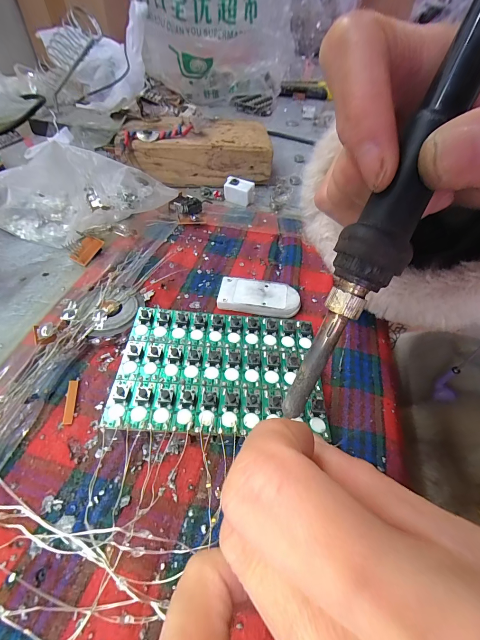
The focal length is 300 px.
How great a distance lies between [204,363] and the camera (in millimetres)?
146

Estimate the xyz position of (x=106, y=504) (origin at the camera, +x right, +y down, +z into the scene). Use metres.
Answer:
(-0.051, 0.071, 0.116)

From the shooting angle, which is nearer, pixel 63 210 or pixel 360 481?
pixel 360 481

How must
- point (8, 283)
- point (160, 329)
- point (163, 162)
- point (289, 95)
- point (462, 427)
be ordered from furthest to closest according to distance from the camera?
point (289, 95), point (163, 162), point (462, 427), point (8, 283), point (160, 329)

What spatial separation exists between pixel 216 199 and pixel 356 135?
0.702 feet

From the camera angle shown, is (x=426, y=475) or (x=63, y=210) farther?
(x=63, y=210)

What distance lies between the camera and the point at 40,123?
352mm

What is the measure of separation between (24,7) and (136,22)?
351mm

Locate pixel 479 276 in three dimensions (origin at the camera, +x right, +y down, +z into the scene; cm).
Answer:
(10.0, -1.8, 12.7)

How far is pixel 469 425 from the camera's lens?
0.223 metres

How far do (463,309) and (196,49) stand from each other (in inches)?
19.11

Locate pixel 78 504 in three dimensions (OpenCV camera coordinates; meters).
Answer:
(-0.062, 0.071, 0.116)

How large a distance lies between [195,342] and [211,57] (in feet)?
1.587

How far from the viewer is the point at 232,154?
0.282m

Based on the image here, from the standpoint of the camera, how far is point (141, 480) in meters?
0.123

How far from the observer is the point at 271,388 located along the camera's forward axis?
0.140m

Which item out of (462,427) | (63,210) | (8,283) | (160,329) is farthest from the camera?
(63,210)

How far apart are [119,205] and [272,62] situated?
446mm

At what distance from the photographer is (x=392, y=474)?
0.130m

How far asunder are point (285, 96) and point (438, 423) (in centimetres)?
59.5

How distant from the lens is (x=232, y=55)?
1.630 ft

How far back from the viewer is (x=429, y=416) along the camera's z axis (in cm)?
23.6

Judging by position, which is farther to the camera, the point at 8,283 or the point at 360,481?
the point at 8,283
